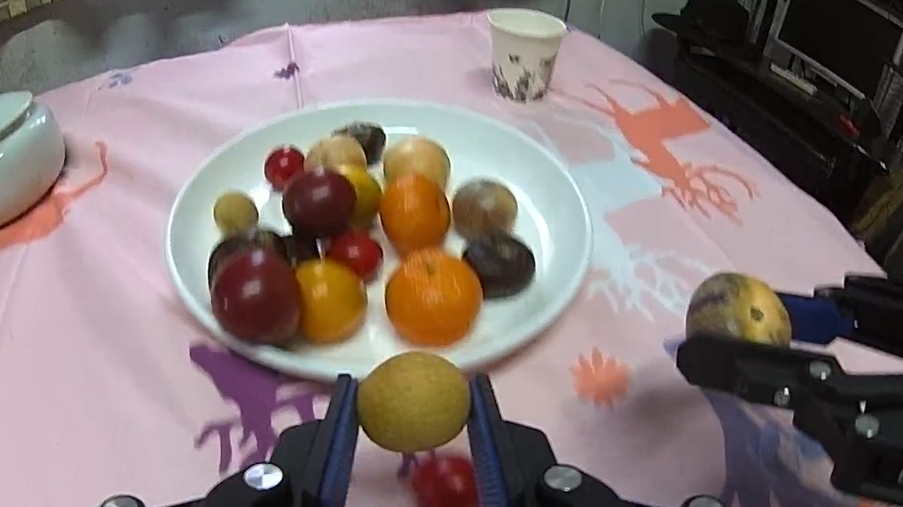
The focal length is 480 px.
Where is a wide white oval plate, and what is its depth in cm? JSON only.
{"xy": [552, 206], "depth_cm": 30.1}
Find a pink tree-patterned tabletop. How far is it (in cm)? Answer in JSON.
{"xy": [20, 394], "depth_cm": 19.8}
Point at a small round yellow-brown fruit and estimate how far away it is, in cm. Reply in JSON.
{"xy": [413, 412], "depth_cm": 10.5}
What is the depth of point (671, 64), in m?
1.177
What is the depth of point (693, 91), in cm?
106.6
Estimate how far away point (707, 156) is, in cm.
36.9
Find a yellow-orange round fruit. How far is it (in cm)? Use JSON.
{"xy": [331, 299], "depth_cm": 21.8}
